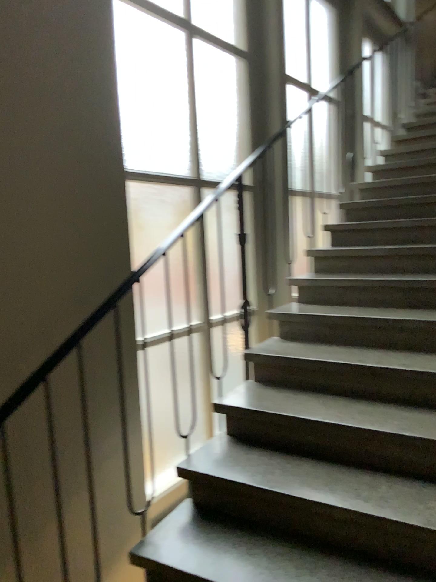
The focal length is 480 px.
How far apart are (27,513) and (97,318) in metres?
0.75

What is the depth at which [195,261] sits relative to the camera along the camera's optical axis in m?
2.17

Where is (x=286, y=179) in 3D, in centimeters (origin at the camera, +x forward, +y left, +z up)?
(315, -45, 69)

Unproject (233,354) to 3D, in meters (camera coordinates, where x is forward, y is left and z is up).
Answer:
(2.52, -0.09, -0.37)

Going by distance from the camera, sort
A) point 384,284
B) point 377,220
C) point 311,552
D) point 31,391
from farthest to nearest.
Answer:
point 377,220 → point 384,284 → point 31,391 → point 311,552

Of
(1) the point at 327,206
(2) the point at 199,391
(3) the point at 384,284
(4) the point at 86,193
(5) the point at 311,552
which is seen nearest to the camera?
(5) the point at 311,552

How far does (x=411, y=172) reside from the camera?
12.7 ft

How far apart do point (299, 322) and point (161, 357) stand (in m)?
0.95

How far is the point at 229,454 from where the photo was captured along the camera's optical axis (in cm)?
197

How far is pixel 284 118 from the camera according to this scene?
11.0 feet

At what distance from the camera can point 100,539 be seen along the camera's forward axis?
78.6 inches

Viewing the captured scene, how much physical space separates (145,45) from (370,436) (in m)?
2.20

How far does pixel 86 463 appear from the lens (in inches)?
76.4

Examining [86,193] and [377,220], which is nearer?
[86,193]

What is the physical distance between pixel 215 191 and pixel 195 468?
1465mm

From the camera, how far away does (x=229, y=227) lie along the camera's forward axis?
10.7 feet

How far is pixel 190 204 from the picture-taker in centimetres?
289

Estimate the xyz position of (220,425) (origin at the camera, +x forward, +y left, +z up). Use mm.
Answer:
(2215, -15, -648)

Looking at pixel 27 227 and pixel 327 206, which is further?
pixel 327 206

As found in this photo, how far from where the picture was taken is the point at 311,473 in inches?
71.5

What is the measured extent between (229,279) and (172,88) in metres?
1.24

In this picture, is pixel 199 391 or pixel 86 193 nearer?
pixel 86 193

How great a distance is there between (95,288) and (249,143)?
1.89 m
